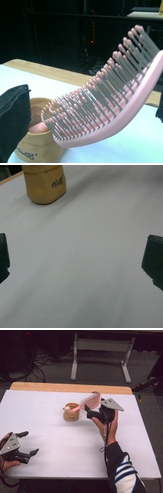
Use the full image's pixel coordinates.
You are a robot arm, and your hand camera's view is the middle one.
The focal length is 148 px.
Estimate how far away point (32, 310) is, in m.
0.144
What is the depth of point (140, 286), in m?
0.144
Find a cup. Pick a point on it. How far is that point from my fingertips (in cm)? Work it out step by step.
Where the fingertips would meet: pixel (78, 249), depth ≈ 11.2 cm
Cup: pixel (44, 182), depth ≈ 26.3 cm
Forward = object depth - fingertip depth = 26.3 - 11.2 = 15.1 cm
Right of the fingertips ≈ -4.7 cm
Down from the fingertips ≈ -11.7 cm
Straight-line distance = √(forward² + right² + down²) = √(15.1² + (-4.7)² + (-11.7)²) = 19.7 cm
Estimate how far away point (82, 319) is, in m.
0.131
